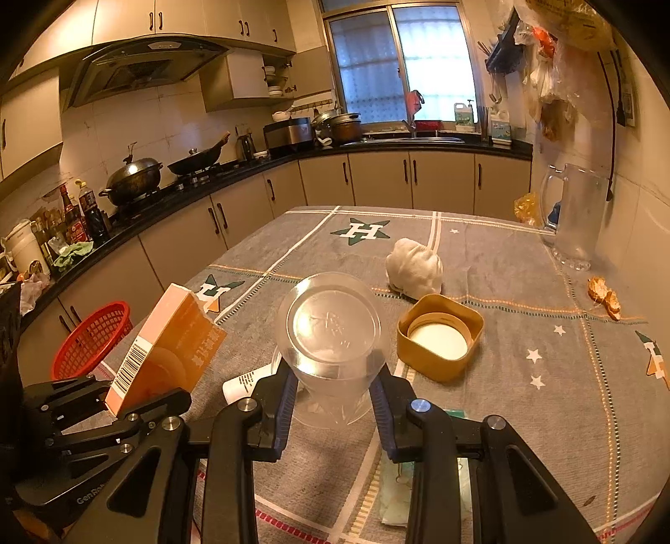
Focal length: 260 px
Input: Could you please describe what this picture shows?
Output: Black grippers reach over a cloth-covered table with various household items on it, in a kitchen with cream cabinets, a stove and a window.
Input: I want the depth gap: how far behind point x=511, y=378 is the square yellow lid @ x=440, y=337? [centimetres] Answer in JSON.
Output: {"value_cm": 5}
Input: So how much further back is point x=423, y=85 than point x=179, y=261, then? [centimetres] Answer in JSON.
Output: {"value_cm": 46}
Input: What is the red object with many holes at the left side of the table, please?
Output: It is a plastic basket.
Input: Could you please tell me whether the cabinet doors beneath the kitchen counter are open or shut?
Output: The cabinet doors beneath the counter are shut.
